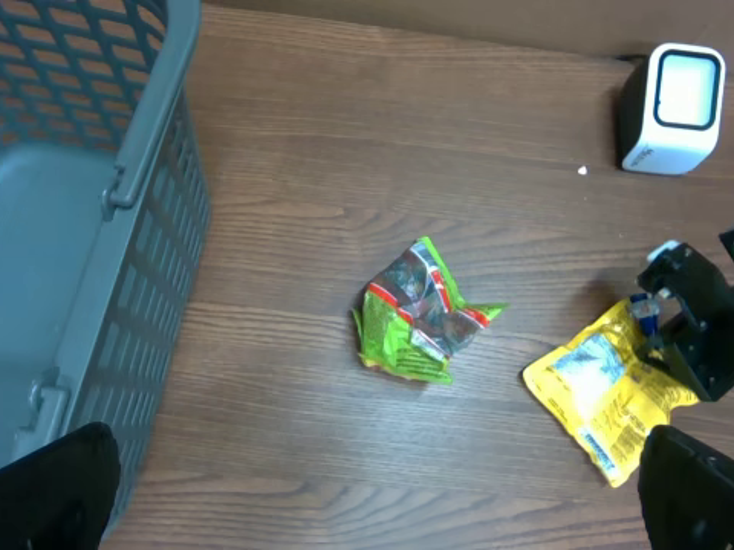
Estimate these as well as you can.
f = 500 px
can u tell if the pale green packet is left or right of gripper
right
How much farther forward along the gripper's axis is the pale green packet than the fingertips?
approx. 34.3cm
